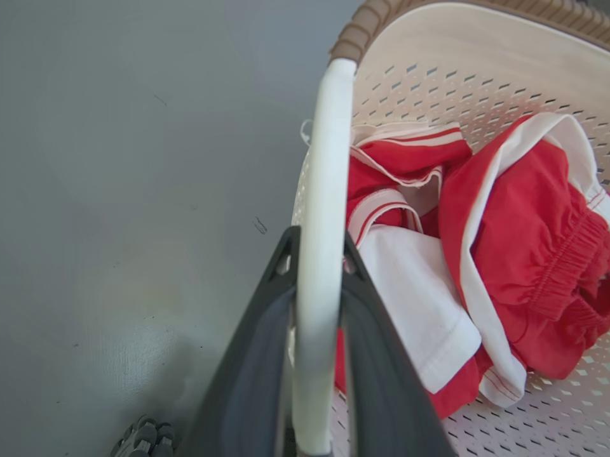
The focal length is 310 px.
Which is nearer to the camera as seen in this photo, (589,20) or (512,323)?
(589,20)

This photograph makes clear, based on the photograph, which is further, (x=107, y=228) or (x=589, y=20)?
(x=107, y=228)

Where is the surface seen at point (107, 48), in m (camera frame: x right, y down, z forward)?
(-0.149, -0.136, 0.222)

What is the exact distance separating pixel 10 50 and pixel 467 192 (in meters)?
0.333

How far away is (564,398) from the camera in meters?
0.204

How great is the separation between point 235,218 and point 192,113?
3.40 inches

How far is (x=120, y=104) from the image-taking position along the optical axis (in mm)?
219

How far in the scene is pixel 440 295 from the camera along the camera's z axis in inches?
6.18

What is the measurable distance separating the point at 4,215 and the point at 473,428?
0.338 metres

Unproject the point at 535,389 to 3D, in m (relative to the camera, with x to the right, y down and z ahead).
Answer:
(0.161, 0.113, 0.213)

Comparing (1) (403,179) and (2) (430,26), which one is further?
(1) (403,179)

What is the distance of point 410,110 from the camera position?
0.581ft

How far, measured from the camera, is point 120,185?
0.219 meters

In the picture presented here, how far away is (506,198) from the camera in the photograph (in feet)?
0.536

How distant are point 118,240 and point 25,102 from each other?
120 millimetres

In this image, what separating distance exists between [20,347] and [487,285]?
302 mm

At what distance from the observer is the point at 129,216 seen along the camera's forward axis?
22.1 centimetres

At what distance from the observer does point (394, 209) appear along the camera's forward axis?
0.577 ft

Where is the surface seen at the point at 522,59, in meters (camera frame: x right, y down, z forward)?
(0.108, -0.084, 0.147)

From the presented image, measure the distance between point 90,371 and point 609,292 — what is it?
1.205ft

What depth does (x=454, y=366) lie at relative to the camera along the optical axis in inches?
6.21
